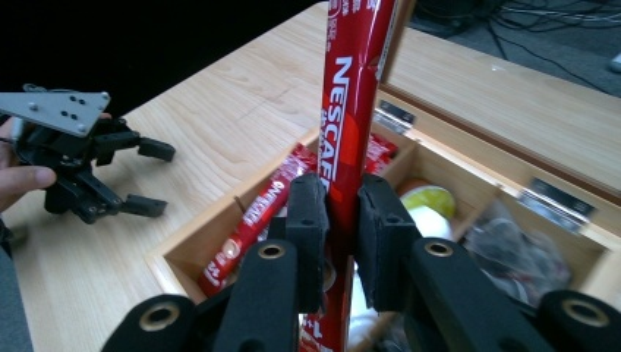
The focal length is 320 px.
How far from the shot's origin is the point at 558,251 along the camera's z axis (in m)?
0.210

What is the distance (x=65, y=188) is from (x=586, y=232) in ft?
1.346

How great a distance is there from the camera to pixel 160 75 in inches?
46.88

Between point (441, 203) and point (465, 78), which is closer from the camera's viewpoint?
point (441, 203)

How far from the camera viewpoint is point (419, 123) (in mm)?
267

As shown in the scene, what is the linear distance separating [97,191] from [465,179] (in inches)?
12.87

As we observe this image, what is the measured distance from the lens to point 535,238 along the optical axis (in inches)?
8.55

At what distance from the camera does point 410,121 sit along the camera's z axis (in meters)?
0.272

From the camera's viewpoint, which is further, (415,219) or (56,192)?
(56,192)

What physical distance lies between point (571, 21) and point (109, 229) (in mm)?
2017

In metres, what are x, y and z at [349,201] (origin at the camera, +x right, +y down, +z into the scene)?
(0.011, 0.007, 0.090)

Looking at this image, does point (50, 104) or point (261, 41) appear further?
point (261, 41)

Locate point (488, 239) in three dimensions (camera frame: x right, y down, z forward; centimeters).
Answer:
(11.4, 4.1, 20.2)

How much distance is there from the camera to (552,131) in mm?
338

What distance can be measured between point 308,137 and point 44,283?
11.98 inches

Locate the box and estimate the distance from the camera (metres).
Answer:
(176, 264), 0.242 metres

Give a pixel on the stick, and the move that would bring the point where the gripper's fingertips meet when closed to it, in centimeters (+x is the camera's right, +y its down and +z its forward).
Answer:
[352, 88], offset (0.2, -2.9, -3.0)

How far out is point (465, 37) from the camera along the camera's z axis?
1544mm

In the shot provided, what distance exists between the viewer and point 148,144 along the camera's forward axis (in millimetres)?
369
